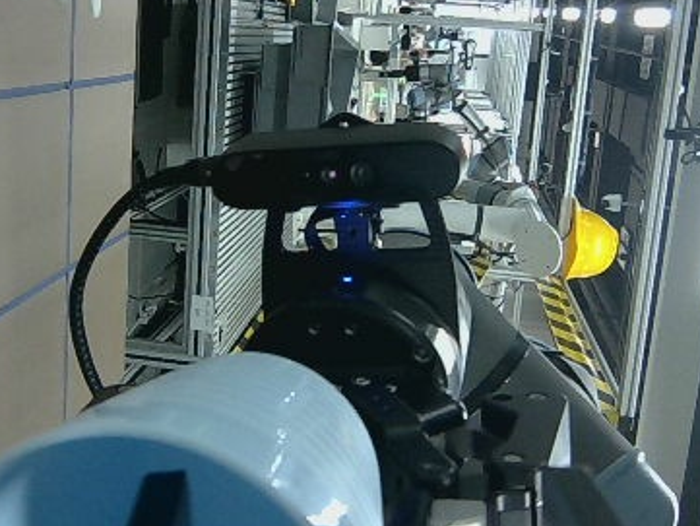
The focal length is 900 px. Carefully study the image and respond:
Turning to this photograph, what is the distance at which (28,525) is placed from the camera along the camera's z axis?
0.533 ft

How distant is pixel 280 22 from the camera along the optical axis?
7.554 feet

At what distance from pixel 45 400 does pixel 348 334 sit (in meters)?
0.950

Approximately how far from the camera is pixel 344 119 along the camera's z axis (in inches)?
13.29

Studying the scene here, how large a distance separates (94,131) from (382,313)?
986 millimetres

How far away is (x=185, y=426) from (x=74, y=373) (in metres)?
1.146

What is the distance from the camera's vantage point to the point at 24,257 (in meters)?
1.022

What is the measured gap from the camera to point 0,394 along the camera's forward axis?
3.320ft

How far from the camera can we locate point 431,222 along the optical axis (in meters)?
0.327

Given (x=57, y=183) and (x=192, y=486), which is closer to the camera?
(x=192, y=486)

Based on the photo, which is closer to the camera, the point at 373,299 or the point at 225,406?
the point at 225,406

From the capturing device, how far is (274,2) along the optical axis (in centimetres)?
224.1

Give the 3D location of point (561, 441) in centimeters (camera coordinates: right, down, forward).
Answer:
(5.6, 4.7, 24.8)

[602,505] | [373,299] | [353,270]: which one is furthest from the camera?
[353,270]

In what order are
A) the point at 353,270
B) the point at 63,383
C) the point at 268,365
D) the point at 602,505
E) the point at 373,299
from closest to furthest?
the point at 602,505 < the point at 268,365 < the point at 373,299 < the point at 353,270 < the point at 63,383

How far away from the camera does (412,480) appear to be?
21.8 centimetres

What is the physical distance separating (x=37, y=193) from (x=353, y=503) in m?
0.966

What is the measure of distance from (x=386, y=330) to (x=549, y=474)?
0.129 meters

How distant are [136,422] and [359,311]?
140 millimetres

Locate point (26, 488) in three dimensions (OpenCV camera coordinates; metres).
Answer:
(-0.057, 0.040, 0.160)

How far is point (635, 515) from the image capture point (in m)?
0.410

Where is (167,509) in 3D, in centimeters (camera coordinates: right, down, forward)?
(-2.8, 3.8, 14.0)

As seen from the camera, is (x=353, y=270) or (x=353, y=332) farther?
(x=353, y=270)
